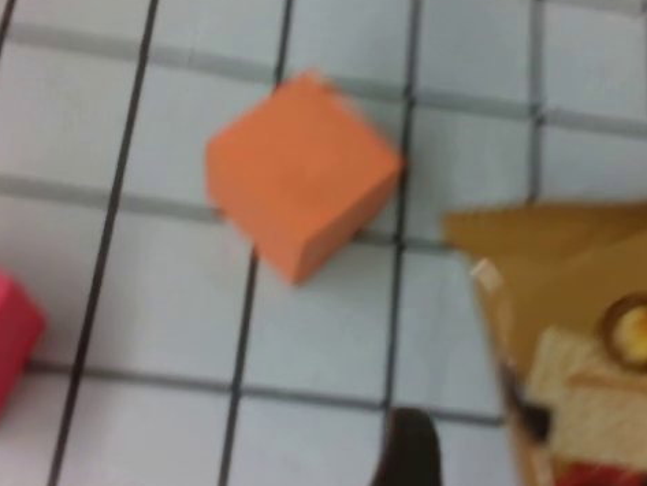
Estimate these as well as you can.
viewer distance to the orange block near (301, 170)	19.6 cm
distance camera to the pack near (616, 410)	19.7 cm
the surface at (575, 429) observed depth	19.9 cm
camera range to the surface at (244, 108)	23.4 cm
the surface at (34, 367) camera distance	20.3 cm
